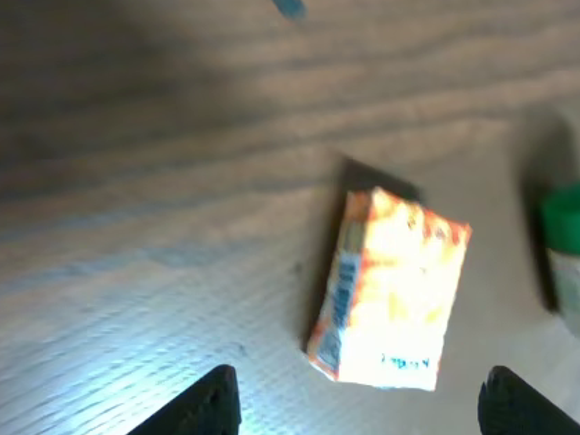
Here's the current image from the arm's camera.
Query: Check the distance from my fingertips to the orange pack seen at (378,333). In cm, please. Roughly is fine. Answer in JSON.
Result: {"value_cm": 8}
